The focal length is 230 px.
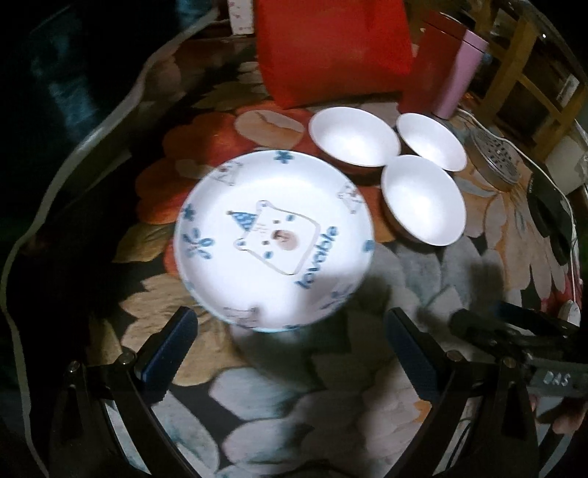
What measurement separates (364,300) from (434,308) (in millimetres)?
88

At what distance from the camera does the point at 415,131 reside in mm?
270

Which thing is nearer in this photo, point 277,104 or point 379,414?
point 379,414

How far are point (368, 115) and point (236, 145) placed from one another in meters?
0.184

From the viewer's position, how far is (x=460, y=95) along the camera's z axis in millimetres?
273

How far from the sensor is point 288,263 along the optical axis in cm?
21.8

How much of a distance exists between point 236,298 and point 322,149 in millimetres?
174

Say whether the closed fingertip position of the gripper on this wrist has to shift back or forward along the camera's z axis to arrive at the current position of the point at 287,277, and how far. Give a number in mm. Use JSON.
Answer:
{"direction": "forward", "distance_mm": 83}

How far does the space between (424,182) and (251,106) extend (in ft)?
0.945

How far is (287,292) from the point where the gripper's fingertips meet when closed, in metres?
0.078

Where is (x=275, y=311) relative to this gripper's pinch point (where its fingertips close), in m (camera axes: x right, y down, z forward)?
(-0.015, 0.025, 0.065)

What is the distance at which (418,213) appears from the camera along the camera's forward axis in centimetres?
23.4

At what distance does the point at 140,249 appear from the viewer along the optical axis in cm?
22.6

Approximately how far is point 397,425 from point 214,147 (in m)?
0.411

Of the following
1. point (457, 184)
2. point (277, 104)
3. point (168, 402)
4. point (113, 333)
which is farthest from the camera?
point (277, 104)

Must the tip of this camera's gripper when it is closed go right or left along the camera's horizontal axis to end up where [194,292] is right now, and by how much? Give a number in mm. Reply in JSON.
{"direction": "left", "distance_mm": 82}

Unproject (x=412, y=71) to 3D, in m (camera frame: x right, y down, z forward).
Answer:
(0.197, -0.287, 0.254)

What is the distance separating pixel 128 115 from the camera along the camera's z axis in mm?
254

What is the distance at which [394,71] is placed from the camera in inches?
10.26

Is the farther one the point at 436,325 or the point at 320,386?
the point at 436,325

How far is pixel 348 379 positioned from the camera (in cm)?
18.5

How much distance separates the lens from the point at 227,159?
0.275 meters

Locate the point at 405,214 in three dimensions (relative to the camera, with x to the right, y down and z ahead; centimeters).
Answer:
(12.7, -3.5, 23.3)

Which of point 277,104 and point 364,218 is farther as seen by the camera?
point 277,104

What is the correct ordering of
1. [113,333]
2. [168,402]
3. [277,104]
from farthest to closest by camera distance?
[277,104]
[113,333]
[168,402]

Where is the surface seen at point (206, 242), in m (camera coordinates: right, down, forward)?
(-0.088, -0.003, 0.219)

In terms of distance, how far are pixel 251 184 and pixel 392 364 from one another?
24.3 centimetres
